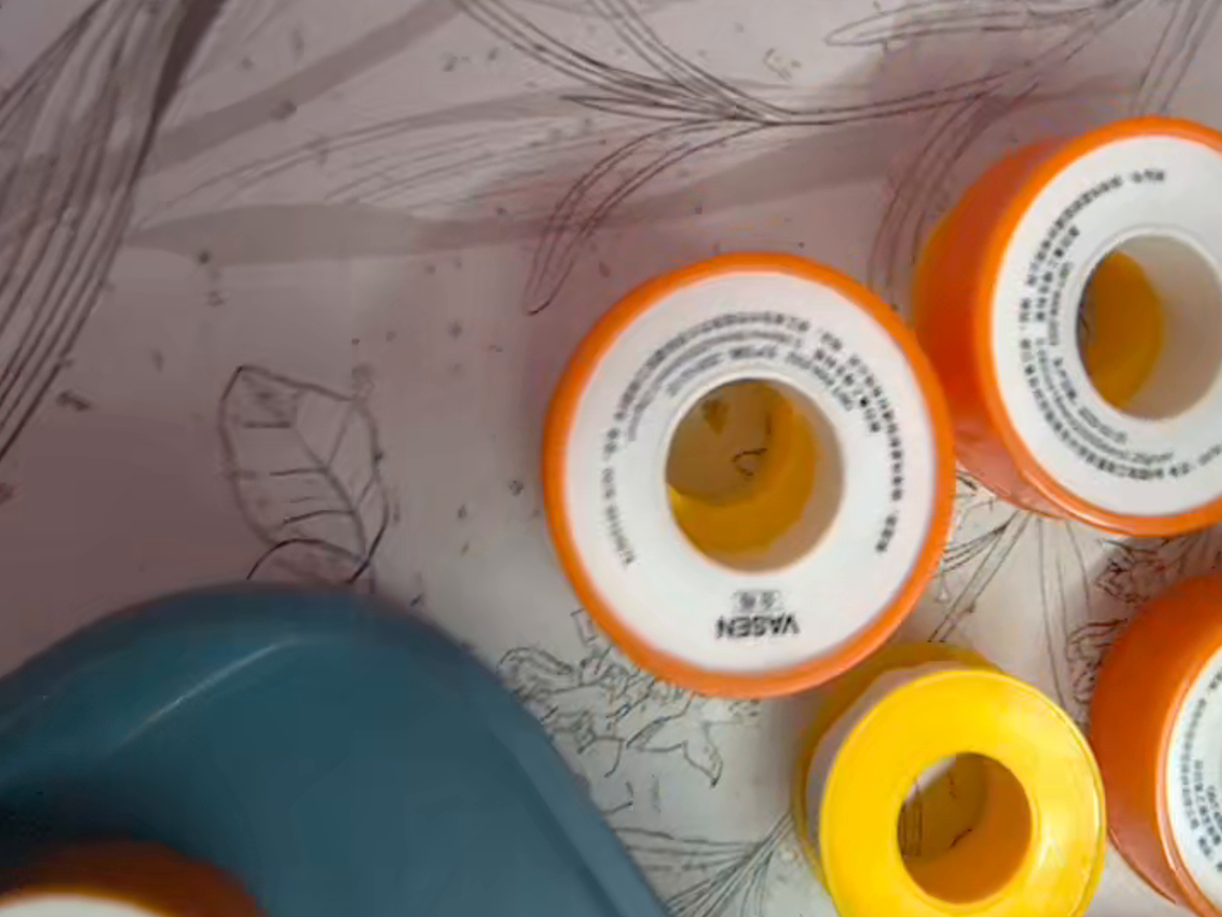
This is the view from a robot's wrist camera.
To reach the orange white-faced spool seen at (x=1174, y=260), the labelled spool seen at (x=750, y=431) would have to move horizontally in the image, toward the right.
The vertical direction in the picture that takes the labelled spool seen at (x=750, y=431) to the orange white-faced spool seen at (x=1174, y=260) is up.
